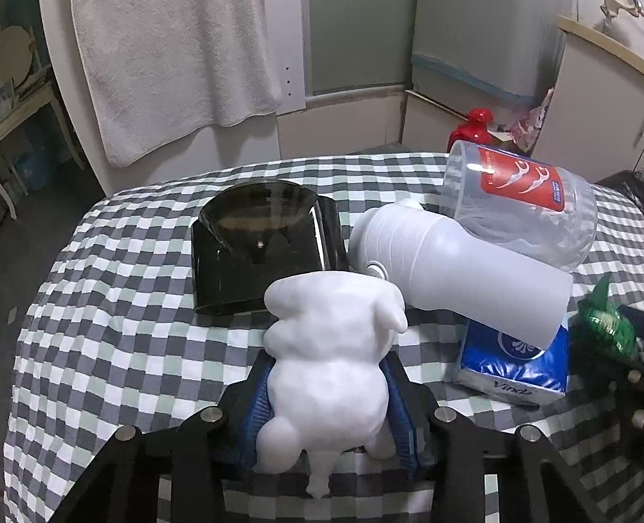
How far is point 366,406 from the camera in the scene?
3.14 inches

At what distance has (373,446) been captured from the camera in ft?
0.284

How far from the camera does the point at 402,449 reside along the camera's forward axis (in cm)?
6.9

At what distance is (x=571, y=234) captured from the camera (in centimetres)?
11.5

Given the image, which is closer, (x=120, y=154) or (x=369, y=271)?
(x=369, y=271)

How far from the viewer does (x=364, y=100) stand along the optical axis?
3.470 feet

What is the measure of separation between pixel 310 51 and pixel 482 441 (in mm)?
1087

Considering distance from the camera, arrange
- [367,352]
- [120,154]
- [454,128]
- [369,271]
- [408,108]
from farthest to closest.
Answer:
[408,108] > [454,128] > [120,154] > [369,271] > [367,352]

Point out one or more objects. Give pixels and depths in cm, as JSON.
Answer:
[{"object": "towel", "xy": [169, 51], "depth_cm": 55.6}, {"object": "red label", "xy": [521, 180], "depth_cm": 11.8}, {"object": "dark glossy container", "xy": [261, 253], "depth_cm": 12.5}, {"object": "blue tissue pack", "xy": [516, 364], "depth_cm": 9.5}, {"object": "white bottle", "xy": [459, 268], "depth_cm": 10.3}]

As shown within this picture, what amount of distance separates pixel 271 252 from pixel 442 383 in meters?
0.093

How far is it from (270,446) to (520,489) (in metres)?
0.070

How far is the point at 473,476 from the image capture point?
48 mm

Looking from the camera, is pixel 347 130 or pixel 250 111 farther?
pixel 347 130

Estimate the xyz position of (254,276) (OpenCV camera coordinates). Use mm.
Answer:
(-28, 6, 124)

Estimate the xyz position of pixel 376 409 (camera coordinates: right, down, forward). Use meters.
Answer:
(0.016, 0.045, 0.081)

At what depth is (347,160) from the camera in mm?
219

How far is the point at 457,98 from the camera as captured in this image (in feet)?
2.897

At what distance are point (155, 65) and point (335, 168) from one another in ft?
2.369
